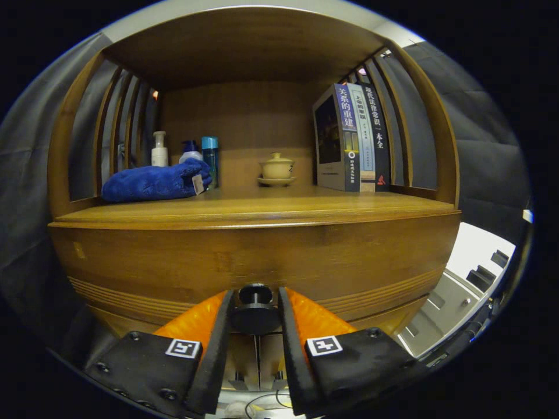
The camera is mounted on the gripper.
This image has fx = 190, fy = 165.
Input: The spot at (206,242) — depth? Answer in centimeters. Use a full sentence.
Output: The spot at (206,242) has a depth from the camera of 13.8 cm.
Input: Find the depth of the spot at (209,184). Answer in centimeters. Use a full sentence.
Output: Along the camera's viewing axis, the spot at (209,184) is 42.1 cm out.
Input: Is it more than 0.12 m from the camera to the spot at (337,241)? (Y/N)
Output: Y.
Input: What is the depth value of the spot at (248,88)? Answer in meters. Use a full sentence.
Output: The range from the camera to the spot at (248,88) is 0.458 m.
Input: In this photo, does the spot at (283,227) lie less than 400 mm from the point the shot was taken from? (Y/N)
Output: Y.
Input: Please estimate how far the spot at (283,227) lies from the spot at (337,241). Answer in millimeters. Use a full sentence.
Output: The straight-line distance between the spot at (283,227) and the spot at (337,241) is 49 mm.
